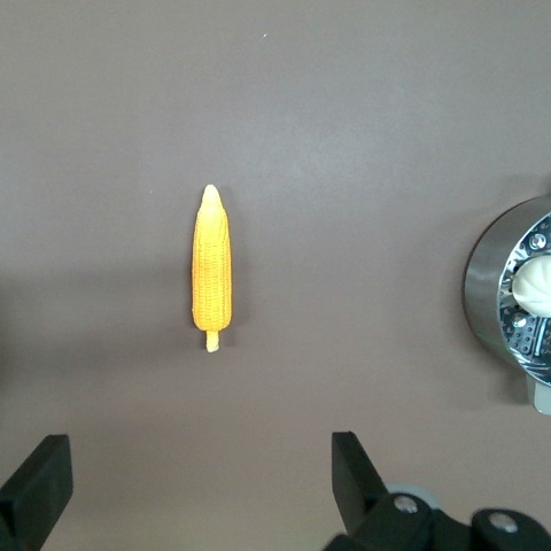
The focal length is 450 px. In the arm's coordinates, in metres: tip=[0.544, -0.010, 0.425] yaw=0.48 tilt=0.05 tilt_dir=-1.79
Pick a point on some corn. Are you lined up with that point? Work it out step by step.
Corn: pixel (212, 271)
Going straight down, the gripper lands at: (230, 278)
Error right in the picture ~ -0.021 m
Error up in the picture ~ 0.010 m
Picture right, in the arm's axes = (cos(yaw), sin(yaw)) = (cos(0.48), sin(0.48)) = (0.887, 0.462)
Picture up, in the arm's axes = (-sin(yaw), cos(yaw)) = (-0.462, 0.887)
Move = error right * picture right + error up * picture up = -0.021 * (0.887, 0.462) + 0.010 * (-0.462, 0.887) = (-0.023, -0.001) m
Goal = tip + move = (0.544, -0.010) + (-0.023, -0.001) = (0.521, -0.011) m
Distance to move = sqrt((-0.023)**2 + (-0.001)**2) = 0.023 m
Lined up (within 0.02 m)? 0.023 >= 0.02, so no
